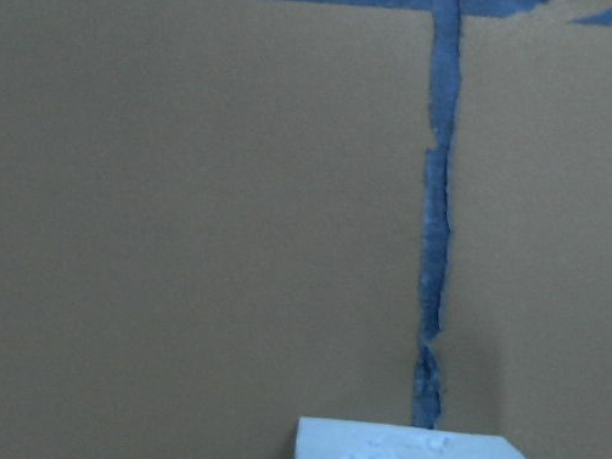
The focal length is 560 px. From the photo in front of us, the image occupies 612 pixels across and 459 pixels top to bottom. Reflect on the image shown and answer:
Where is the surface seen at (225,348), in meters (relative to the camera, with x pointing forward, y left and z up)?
(0.170, 0.024, -0.036)

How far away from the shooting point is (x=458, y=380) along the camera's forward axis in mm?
172

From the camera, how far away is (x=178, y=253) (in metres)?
0.170

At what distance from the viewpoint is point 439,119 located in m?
0.173

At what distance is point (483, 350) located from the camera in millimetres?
172

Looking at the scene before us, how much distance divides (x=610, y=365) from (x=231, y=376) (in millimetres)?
118

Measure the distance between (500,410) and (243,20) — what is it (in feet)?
0.472

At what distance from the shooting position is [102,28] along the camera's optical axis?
0.171m

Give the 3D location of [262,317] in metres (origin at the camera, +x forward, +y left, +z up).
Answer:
(0.171, 0.013, -0.027)

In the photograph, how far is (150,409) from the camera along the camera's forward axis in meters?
0.169

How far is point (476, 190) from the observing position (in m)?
0.173

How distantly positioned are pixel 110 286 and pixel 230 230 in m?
0.039

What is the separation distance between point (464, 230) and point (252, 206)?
6.6cm

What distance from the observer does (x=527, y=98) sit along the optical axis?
175 mm

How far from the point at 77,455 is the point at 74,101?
0.345 ft

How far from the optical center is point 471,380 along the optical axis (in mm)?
172

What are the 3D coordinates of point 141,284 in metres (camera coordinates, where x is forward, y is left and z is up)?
(0.170, 0.049, -0.016)

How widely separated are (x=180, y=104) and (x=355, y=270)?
73 mm
